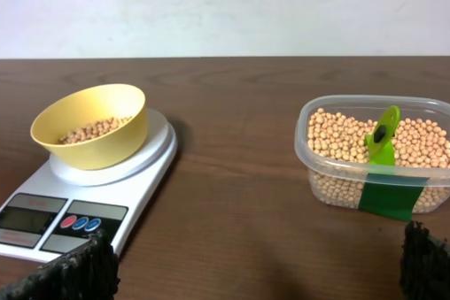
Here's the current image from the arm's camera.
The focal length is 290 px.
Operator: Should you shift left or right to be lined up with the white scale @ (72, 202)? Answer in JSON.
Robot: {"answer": "left"}
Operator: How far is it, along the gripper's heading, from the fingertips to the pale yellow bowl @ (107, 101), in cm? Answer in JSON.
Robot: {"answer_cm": 27.8}
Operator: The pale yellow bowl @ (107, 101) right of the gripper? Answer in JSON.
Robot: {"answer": false}
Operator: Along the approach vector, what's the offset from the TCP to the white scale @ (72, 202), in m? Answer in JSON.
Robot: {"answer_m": 0.174}
